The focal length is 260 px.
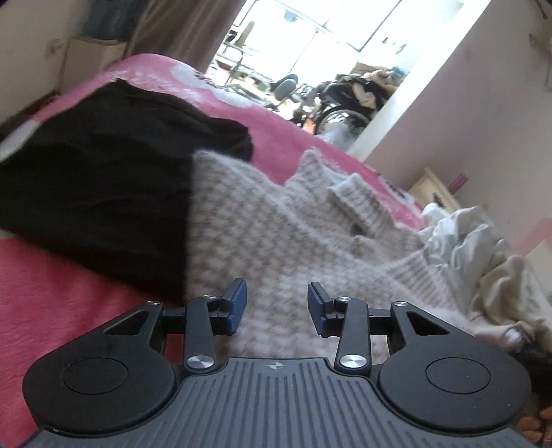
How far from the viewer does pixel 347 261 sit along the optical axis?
24.0 cm

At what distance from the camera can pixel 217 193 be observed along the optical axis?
18.5 centimetres

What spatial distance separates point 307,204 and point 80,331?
256mm

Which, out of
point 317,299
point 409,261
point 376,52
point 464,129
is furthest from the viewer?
point 376,52

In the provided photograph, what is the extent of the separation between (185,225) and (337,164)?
0.399 metres

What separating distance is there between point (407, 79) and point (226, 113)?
5.292 ft

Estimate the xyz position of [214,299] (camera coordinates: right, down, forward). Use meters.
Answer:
(-0.026, 0.030, 0.103)

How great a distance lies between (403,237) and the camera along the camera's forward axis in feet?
1.340

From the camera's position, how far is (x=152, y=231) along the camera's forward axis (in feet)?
0.538

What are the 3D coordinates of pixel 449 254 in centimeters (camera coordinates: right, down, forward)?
(37.3, 5.8, 46.8)

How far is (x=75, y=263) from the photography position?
0.402 feet

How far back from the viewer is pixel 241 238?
18.0cm

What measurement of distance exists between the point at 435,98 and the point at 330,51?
1601 millimetres

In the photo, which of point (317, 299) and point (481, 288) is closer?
point (317, 299)

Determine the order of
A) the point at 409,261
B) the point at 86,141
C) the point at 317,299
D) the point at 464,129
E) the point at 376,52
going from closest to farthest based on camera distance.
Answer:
the point at 317,299 → the point at 86,141 → the point at 409,261 → the point at 464,129 → the point at 376,52

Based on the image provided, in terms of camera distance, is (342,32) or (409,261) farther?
(342,32)

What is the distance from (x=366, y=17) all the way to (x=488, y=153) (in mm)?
2031

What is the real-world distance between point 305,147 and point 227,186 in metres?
0.325

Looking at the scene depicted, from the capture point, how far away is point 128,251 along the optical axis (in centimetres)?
14.3

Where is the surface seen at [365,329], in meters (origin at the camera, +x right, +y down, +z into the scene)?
(0.029, 0.034, 0.078)

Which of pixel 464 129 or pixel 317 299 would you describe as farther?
pixel 464 129

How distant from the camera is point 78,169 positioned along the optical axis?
15.5 centimetres

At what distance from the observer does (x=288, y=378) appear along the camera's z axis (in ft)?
0.184
